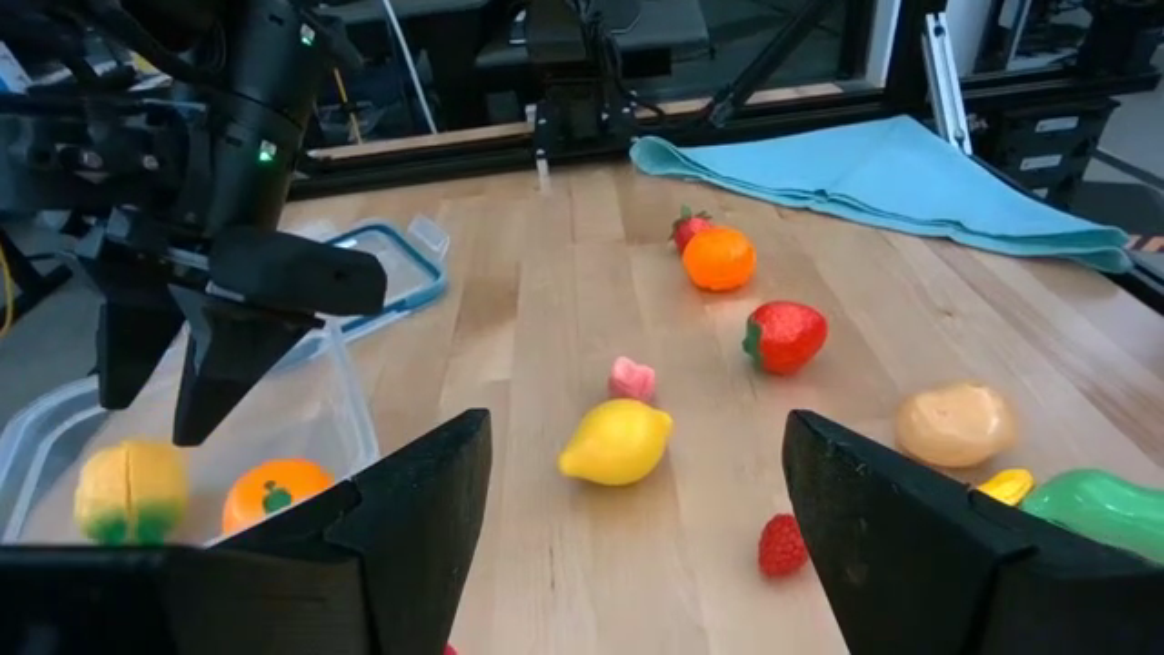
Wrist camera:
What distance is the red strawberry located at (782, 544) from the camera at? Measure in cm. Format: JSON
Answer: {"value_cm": 26.1}
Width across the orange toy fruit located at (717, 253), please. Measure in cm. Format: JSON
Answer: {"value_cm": 5.3}
